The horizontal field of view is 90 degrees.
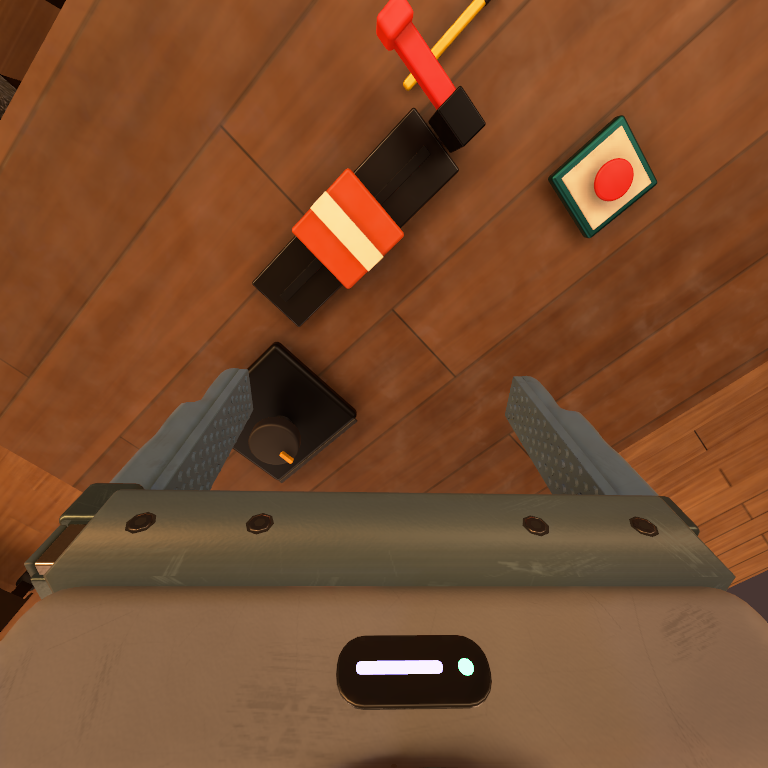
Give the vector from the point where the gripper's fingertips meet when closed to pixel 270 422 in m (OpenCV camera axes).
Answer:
(-0.148, 0.047, 0.335)

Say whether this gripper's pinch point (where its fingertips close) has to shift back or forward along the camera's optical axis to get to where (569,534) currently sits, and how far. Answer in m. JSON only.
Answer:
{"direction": "back", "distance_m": 0.095}

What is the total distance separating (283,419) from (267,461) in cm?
6.5

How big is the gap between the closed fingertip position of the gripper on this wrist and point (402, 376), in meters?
0.394

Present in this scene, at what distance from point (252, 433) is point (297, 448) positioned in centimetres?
6.2

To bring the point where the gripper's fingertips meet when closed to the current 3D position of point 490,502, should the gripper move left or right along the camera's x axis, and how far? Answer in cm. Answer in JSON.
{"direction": "right", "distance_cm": 2.2}

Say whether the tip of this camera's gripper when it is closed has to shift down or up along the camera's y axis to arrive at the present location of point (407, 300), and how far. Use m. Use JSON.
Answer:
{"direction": "up", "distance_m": 0.115}

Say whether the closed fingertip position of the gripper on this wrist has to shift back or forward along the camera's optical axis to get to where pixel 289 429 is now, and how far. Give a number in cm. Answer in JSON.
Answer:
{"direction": "forward", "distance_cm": 33.8}

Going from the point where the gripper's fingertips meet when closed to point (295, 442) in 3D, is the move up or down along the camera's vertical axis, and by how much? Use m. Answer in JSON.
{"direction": "down", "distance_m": 0.075}

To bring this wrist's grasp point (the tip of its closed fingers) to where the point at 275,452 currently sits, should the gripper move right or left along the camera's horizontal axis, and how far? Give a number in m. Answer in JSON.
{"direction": "left", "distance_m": 0.146}

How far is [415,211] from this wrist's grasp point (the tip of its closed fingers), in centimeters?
34.7

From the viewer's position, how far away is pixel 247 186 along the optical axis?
0.440 meters

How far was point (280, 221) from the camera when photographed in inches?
18.04

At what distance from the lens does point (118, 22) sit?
14.68 inches

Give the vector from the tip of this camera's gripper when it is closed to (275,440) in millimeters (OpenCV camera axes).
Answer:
(-144, 72, 342)

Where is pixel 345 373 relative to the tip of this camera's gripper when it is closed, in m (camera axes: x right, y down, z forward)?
(-0.055, -0.019, 0.388)

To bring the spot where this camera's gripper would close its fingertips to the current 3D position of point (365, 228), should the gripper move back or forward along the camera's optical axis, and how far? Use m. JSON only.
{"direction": "forward", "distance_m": 0.251}

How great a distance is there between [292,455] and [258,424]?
62mm

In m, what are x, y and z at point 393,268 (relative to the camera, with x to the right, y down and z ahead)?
(0.012, -0.148, 0.487)

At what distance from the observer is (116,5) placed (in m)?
0.367
